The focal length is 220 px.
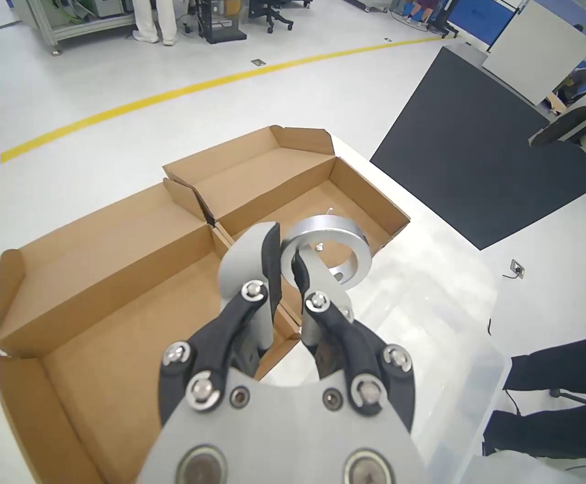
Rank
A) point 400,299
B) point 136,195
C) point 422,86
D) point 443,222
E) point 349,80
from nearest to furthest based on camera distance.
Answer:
point 400,299, point 136,195, point 443,222, point 422,86, point 349,80

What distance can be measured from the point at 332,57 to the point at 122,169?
2824 mm

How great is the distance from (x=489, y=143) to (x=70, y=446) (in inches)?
54.74

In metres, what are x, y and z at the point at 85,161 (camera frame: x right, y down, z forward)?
(-1.218, -0.507, 1.257)

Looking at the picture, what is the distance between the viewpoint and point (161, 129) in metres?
1.495

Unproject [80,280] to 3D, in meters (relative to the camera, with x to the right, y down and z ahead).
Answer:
(-0.288, 0.050, 0.292)

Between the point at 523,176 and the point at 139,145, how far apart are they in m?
2.033

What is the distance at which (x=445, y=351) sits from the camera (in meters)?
0.389

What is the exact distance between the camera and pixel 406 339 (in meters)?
0.389

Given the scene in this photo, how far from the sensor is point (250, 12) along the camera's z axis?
2.577 metres

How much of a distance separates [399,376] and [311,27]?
4.360 meters

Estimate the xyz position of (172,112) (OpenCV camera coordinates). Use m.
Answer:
(-0.852, -1.000, 1.596)

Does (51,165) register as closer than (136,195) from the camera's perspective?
No

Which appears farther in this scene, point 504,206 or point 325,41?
point 325,41

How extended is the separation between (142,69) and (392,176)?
7.268ft

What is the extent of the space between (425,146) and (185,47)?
8.129ft

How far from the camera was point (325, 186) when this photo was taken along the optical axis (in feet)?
1.736

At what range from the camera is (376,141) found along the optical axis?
2023 millimetres

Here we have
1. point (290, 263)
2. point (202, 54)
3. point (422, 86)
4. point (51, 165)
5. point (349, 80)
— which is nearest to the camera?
point (290, 263)

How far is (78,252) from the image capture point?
37.0cm

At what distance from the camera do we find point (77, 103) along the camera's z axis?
145.2 cm

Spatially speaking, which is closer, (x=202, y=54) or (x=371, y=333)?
(x=371, y=333)

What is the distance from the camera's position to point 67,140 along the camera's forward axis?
1.289 m
